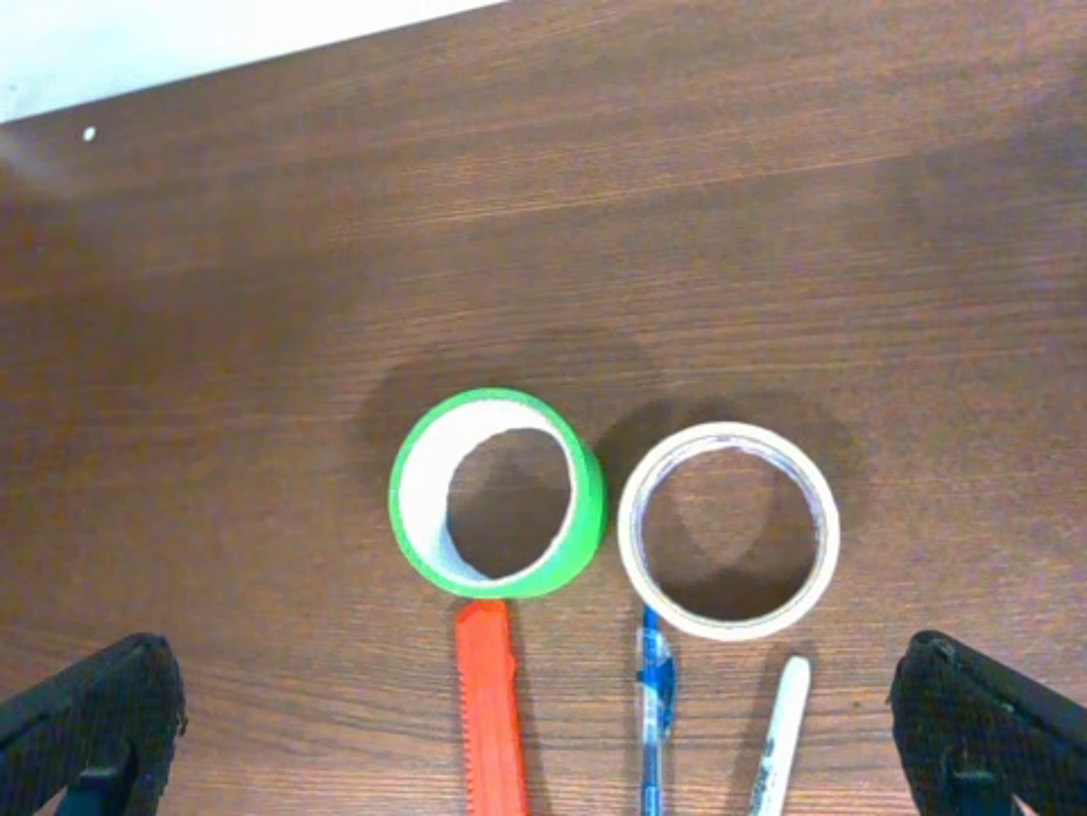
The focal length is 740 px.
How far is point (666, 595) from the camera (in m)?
0.334
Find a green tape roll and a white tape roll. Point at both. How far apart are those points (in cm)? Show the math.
Green tape roll: at (485, 411), depth ≈ 34.0 cm
White tape roll: at (712, 438), depth ≈ 32.7 cm
Difference across the image ≈ 10.2 cm
Depth difference = 34.0 - 32.7 = 1.3 cm
Total distance = √(difference across the image² + depth difference²) = √(10.2² + 1.3²) = 10.3 cm
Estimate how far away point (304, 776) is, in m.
0.359
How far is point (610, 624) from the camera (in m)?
0.338
